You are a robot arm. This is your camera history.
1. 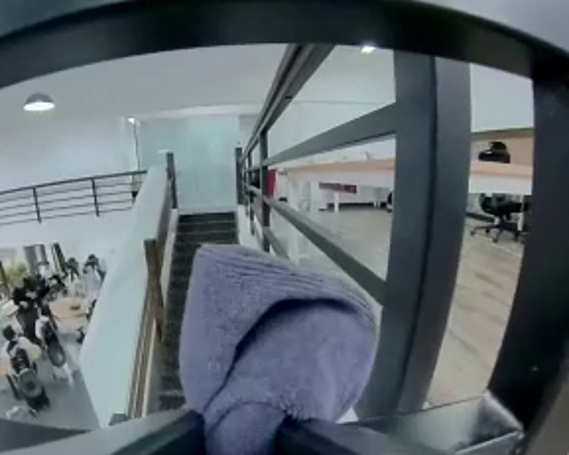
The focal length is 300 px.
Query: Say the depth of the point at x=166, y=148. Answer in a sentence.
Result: The range from the camera to the point at x=166, y=148 is 7.09 meters.
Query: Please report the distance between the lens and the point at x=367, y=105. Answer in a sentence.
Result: The distance between the lens and the point at x=367, y=105 is 6.05 meters.
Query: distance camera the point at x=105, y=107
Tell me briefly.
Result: The depth of the point at x=105, y=107 is 5.36 meters.
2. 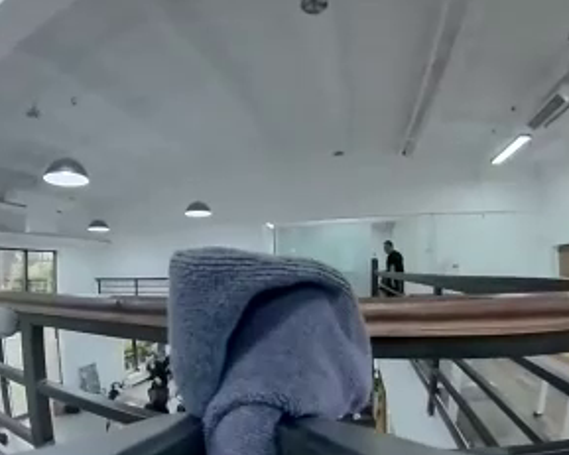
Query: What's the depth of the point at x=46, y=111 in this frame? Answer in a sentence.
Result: Looking through the camera, the point at x=46, y=111 is about 3.52 meters away.
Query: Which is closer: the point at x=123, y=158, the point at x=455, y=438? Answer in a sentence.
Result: Looking at the point at x=123, y=158 and the point at x=455, y=438, the camera sits closer to the point at x=455, y=438.
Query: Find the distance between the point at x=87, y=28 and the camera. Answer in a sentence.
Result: The point at x=87, y=28 lies at roughly 2.46 meters from the camera.
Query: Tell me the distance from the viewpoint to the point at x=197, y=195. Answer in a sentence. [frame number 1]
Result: In camera coordinates, the point at x=197, y=195 has a depth of 7.26 meters.
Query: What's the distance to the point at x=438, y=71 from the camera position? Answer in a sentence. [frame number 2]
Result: The distance from the camera to the point at x=438, y=71 is 3.48 meters.
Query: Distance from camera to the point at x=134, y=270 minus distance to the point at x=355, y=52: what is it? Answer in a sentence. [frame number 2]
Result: Measured from the camera, the point at x=134, y=270 sits behind the point at x=355, y=52 by 4.20 meters.
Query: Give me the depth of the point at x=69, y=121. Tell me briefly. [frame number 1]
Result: The point at x=69, y=121 sits 5.28 meters from the camera.
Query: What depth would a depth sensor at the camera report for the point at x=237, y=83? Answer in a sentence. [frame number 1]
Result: Along the camera's viewing axis, the point at x=237, y=83 is 5.71 meters out.
